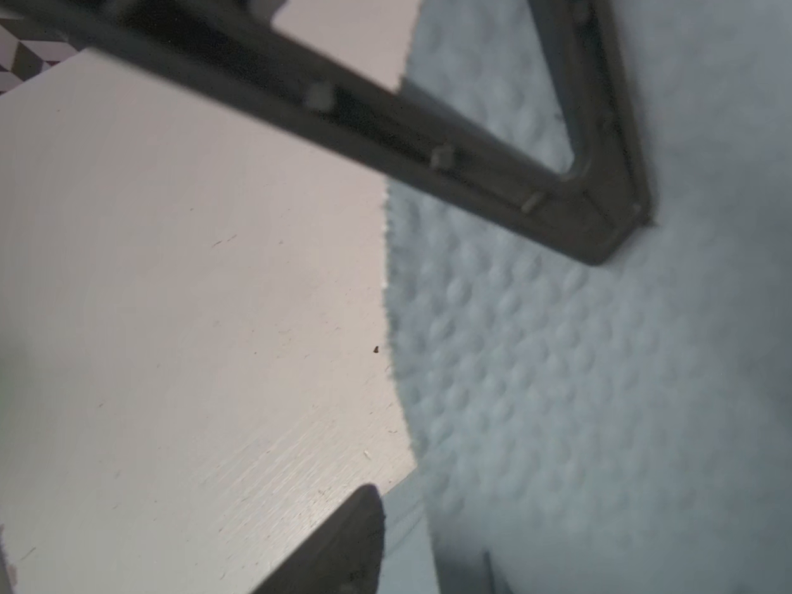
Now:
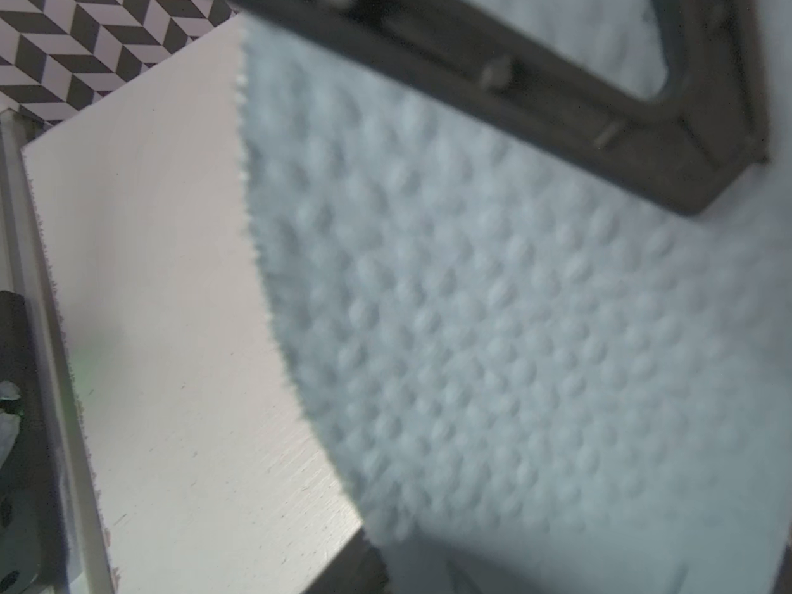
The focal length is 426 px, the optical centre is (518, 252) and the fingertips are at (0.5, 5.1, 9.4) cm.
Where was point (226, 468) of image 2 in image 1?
[154, 486]
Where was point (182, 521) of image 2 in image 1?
[102, 547]
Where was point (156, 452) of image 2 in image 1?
[69, 477]
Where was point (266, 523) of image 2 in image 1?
[201, 539]
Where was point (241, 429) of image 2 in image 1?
[170, 443]
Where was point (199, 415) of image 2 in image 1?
[120, 433]
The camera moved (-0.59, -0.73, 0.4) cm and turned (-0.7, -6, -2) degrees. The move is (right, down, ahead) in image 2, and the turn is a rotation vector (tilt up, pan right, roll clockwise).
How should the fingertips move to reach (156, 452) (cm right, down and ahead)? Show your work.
Same point in image 1: (69, 477)
Lens distortion: small
Corrected for the turn = (69, 477) rotated by (0.7, 6, 2) degrees = (150, 436)
Shift in y = 436 - 452 = -16 px
Pixels from centre = 436 - 252 = 184 px
Depth = (focal length * move down - pixels from centre * move ahead) / shift = (426 * (-0.73) - 184 * 0.4) / (-16) = (-310.98 - 73.6) / (-16) = -384.58 / (-16) = 24.0 cm
Right of the camera: about -20.5 cm
Down from the camera: about 10.6 cm
From the fingertips = (right, down, depth) - fingertips = (-20.5, 10.6, 24.0) - (0.5, 5.1, 9.4) = (-21.0, 5.5, 14.6) cm
Between the fingers? no
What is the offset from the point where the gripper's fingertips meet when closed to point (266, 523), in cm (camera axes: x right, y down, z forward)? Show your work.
Same point in image 1: (201, 539)
Lens distortion: small
Corrected for the turn = (201, 539) rotated by (0.7, 6, 2) degrees = (259, 503)
Shift in y = 503 - 523 = -20 px
Pixels from centre = 503 - 252 = 251 px
Depth = (focal length * move down - pixels from centre * move ahead) / shift = (426 * (-0.73) - 251 * 0.4) / (-20) = (-310.98 - 100.4) / (-20) = -411.38 / (-20) = 20.6 cm
Right of the camera: about -12.3 cm
Down from the camera: about 12.3 cm
From the fingertips = (right, down, depth) - fingertips = (-12.3, 12.3, 20.6) - (0.5, 5.1, 9.4) = (-12.8, 7.2, 11.2) cm
Between the fingers? no
